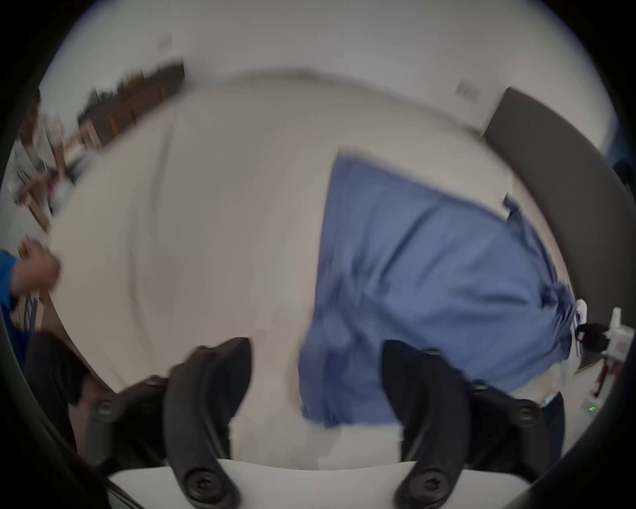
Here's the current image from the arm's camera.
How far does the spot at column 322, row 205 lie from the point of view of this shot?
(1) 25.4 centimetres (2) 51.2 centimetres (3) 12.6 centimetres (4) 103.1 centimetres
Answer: 1
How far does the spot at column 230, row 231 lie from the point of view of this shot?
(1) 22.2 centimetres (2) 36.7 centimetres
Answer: 1
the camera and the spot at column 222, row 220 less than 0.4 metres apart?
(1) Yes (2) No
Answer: 1
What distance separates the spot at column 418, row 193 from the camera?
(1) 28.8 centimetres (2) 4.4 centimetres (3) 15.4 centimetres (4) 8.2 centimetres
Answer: 1
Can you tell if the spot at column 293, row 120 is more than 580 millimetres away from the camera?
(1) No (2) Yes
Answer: 1
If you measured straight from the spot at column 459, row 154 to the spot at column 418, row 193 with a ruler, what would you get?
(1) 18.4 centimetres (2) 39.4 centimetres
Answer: 2
